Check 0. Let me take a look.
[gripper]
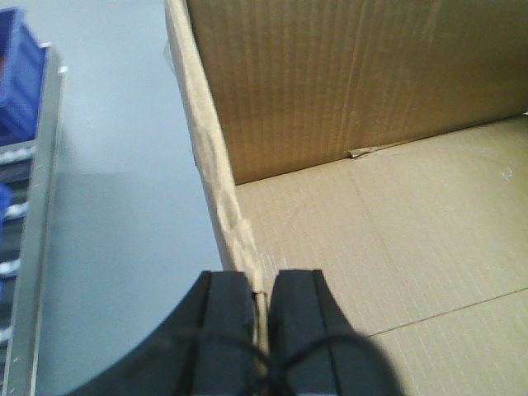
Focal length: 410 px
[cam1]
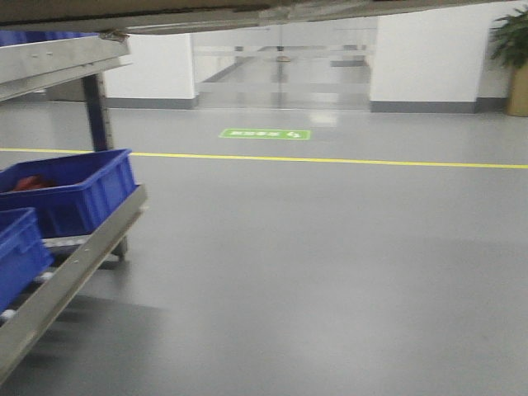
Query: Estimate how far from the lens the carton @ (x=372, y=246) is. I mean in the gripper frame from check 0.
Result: 31.9 cm
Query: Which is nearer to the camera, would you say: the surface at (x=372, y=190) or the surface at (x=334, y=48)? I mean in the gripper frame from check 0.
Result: The surface at (x=334, y=48)
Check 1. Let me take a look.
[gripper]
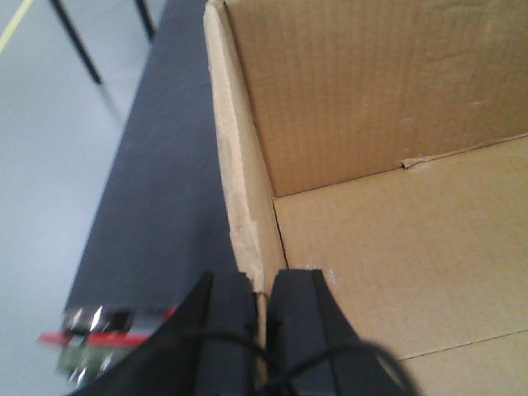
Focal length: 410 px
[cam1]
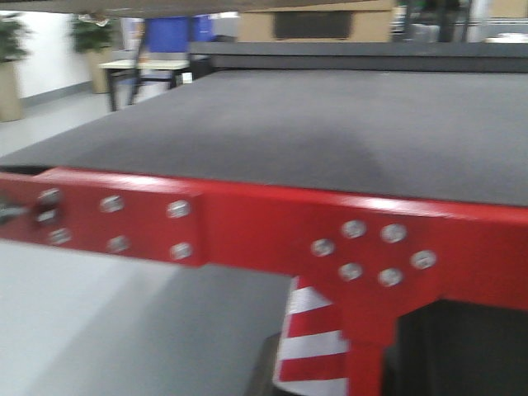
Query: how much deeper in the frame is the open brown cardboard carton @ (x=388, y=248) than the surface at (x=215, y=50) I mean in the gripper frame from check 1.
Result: 14.8 cm
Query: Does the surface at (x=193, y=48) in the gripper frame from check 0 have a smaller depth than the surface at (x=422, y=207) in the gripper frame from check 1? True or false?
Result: True
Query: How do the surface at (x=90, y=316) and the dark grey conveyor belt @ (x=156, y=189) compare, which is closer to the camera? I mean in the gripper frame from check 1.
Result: The surface at (x=90, y=316)
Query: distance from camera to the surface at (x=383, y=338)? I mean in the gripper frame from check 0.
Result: 28.0 cm
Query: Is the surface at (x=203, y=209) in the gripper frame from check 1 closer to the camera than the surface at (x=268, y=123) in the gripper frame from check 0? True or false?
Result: False
